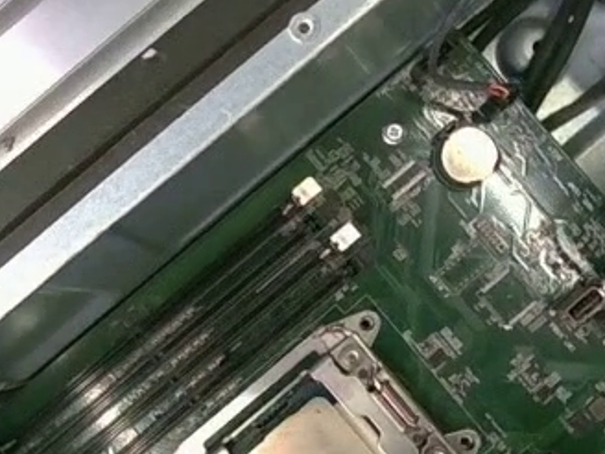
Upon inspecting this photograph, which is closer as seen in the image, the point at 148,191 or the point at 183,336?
the point at 148,191

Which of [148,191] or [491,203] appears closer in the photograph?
[148,191]

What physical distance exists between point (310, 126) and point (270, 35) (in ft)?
0.460

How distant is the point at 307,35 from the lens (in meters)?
0.121

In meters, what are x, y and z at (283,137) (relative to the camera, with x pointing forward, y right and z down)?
(0.240, -0.007, -0.029)

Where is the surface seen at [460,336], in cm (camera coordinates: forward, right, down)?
(26.7, 5.7, 4.0)

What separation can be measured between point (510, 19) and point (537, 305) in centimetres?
11.1

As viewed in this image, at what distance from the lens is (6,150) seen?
28.9 centimetres

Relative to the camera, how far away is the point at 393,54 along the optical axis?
26.2 cm

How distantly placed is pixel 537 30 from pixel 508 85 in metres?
0.051

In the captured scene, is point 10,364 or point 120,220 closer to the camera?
point 120,220

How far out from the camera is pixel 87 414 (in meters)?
0.255

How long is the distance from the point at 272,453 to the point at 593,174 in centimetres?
16.1

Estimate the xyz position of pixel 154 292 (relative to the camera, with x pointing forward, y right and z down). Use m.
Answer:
(0.261, -0.054, 0.024)

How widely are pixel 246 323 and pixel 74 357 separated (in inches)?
2.50

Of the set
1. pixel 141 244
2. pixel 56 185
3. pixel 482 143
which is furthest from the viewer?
pixel 482 143

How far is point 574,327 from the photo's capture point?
269 millimetres

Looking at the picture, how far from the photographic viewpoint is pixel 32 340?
231 mm

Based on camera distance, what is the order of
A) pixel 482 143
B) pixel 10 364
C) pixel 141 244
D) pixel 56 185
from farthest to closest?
pixel 482 143 → pixel 10 364 → pixel 141 244 → pixel 56 185

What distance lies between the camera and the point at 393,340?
0.265 meters

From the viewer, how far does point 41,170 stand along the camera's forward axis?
0.116 meters

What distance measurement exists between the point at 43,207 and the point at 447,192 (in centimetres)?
18.2

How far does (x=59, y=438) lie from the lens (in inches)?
9.98
